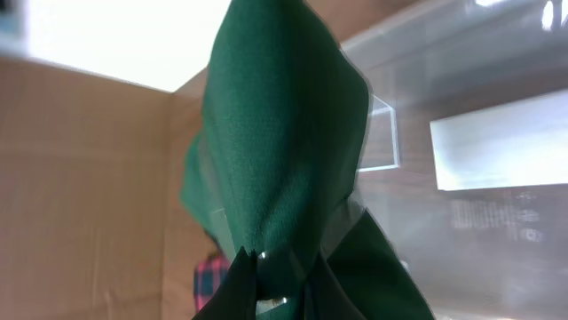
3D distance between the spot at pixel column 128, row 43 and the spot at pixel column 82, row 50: 127 mm
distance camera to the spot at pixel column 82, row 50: 665 mm
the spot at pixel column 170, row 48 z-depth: 656 mm
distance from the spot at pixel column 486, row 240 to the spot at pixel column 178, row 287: 689 mm
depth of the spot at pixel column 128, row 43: 636 mm
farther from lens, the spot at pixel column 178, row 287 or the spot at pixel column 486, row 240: the spot at pixel column 178, row 287
